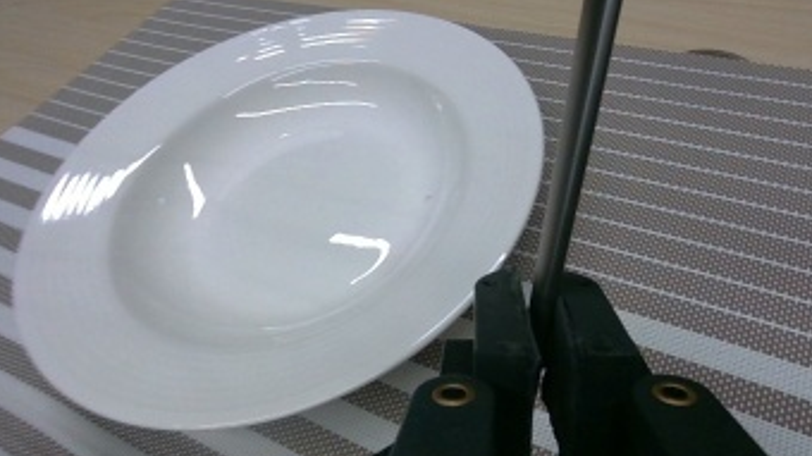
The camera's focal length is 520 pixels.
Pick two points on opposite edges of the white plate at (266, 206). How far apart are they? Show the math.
Physical span ≈ 20.3 cm
Opposite edges: (25, 347), (533, 93)
Apparent span = sqrt((533 - 25)^2 + (347 - 93)^2) = 568 px
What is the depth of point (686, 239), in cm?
20.2
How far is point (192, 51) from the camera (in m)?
0.33
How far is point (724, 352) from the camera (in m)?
0.18
